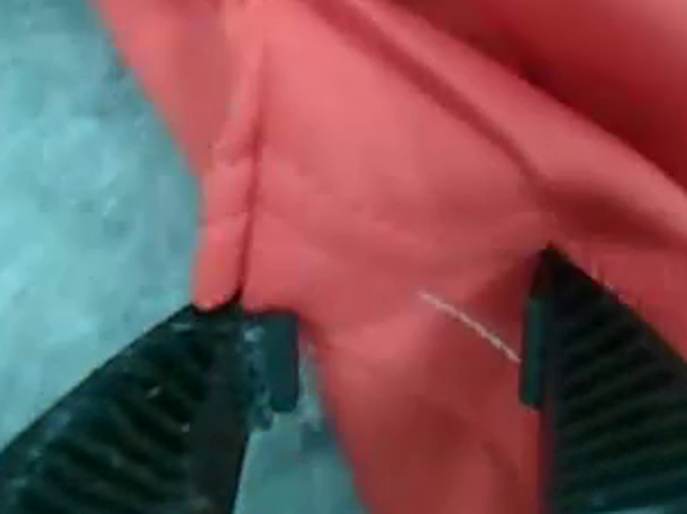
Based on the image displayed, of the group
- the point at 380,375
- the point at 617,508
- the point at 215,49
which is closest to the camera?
the point at 617,508

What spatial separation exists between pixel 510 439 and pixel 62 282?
0.201 feet

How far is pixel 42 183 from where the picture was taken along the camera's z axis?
126 millimetres

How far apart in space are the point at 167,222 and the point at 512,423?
5.2cm

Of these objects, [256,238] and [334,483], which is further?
[334,483]

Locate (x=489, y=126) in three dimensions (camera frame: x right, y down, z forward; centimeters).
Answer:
(1.7, -1.5, 12.1)

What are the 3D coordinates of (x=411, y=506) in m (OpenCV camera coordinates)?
(0.009, 0.034, 0.144)

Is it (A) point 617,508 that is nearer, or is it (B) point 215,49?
(A) point 617,508

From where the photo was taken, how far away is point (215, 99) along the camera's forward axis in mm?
120

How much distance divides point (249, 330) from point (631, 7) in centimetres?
5.6

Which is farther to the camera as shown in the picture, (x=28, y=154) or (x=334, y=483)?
(x=334, y=483)

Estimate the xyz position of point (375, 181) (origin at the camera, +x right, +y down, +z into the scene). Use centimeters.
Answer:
(0.4, -0.9, 12.5)

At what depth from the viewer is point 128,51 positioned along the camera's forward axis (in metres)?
0.118

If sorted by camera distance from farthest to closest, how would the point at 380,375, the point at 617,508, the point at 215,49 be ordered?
the point at 380,375 > the point at 215,49 > the point at 617,508

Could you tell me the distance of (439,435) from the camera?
0.141m

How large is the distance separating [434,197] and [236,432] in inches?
1.44

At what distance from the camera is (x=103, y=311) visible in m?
0.136

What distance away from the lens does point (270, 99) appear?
0.120 metres

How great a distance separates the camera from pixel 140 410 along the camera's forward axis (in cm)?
10.7

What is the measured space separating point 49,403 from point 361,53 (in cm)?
6.2

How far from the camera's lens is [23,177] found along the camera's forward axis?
0.411ft

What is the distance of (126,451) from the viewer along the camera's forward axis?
102 millimetres

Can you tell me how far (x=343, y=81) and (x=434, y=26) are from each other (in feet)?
0.041
